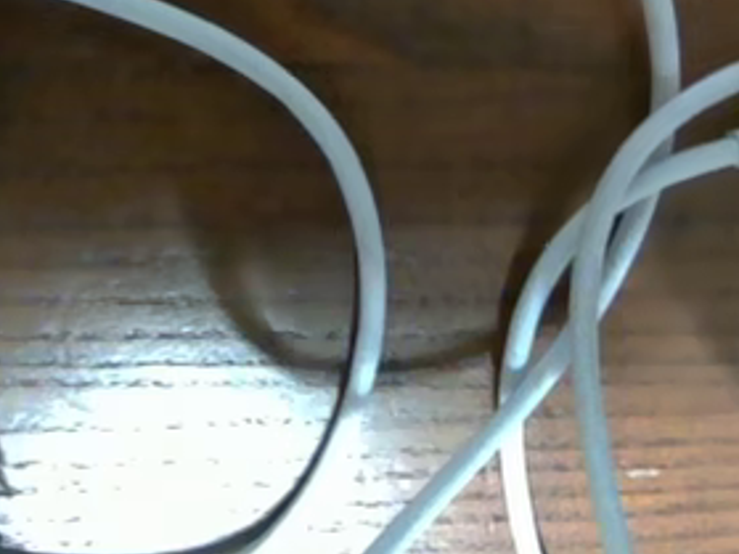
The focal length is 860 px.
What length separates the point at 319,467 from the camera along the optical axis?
0.106 m

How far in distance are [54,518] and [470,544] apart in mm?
52

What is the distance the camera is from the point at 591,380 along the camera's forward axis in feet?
0.333

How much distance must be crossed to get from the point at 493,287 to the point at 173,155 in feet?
0.130

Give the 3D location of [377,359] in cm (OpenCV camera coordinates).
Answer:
(0.1, 0.9, 10.2)

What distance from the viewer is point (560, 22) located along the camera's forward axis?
3.56 inches

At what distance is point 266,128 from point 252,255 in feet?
0.047

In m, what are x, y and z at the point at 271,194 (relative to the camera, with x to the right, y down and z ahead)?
(-0.011, -0.009, 0.092)

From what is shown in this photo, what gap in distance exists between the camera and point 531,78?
9.2 centimetres

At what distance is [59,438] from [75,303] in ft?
0.055

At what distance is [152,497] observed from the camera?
10.4cm

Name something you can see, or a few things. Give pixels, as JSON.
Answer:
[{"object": "white cable", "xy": [369, 253]}]

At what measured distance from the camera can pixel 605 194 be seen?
9.5 cm

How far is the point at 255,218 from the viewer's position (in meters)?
0.093

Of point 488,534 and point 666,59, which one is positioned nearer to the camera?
point 666,59

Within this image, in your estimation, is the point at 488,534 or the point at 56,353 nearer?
the point at 56,353

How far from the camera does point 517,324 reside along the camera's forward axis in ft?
0.335
